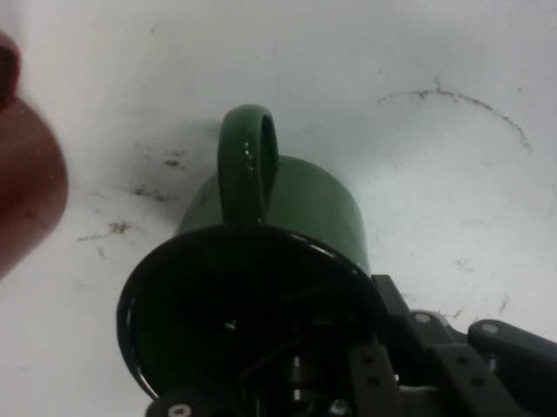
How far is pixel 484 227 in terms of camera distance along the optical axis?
9.81 inches

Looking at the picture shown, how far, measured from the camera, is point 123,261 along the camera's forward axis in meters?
0.276

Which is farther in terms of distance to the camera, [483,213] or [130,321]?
[483,213]

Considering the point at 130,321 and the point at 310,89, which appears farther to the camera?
the point at 310,89

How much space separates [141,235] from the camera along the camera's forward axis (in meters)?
0.266

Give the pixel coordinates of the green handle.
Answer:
[248,166]

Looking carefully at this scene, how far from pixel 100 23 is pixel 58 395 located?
0.217 m

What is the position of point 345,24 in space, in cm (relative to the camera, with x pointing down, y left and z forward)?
(-7.6, -2.8, 22.0)

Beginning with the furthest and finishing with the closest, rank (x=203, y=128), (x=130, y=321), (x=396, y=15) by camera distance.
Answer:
(x=203, y=128), (x=396, y=15), (x=130, y=321)

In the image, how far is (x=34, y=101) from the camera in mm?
244

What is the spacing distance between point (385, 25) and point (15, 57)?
16.0 centimetres

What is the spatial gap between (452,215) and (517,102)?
57mm

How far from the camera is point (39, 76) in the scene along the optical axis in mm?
239

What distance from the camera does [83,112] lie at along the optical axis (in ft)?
0.797

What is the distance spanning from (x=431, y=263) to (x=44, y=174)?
18.6 centimetres

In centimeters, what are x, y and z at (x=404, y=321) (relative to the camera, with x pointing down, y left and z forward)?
(3.0, -3.3, 13.9)

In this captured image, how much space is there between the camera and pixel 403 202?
247mm

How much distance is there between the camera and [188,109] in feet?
0.779
